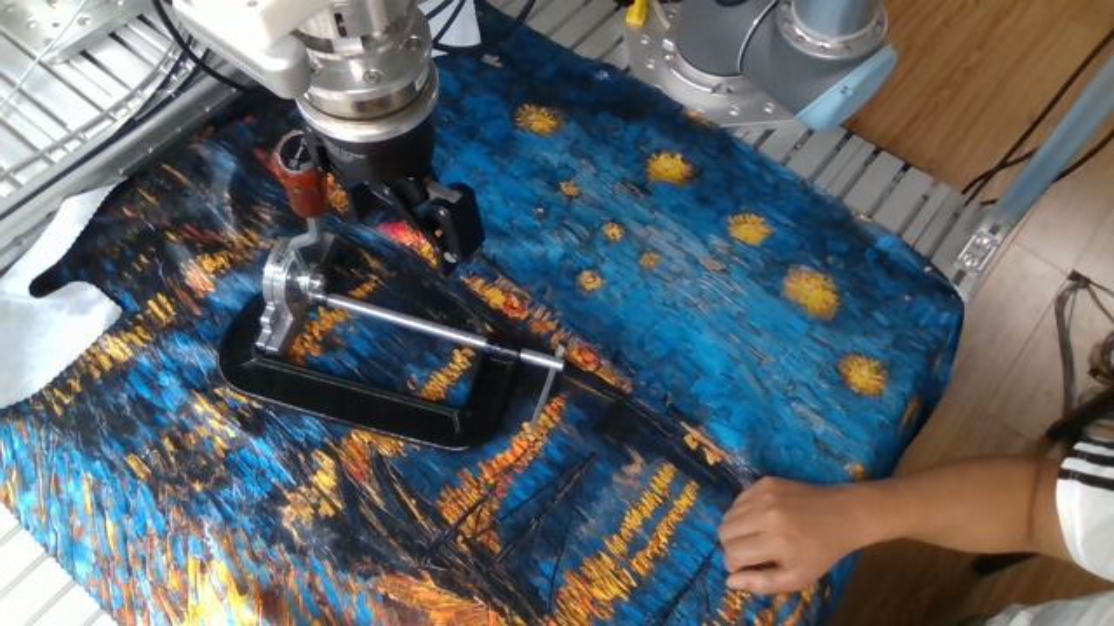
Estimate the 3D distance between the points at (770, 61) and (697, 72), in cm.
12.4
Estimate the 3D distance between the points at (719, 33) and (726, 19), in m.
0.018
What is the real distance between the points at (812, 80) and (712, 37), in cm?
14.0
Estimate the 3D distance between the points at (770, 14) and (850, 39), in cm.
10.9
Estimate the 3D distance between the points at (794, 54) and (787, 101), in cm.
6.7
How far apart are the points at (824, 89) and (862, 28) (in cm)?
7.5
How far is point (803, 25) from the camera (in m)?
0.820
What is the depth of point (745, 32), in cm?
90.1
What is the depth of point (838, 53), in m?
0.822
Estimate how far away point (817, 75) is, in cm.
85.1
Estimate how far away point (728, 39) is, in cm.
92.0
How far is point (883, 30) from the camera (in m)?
0.830
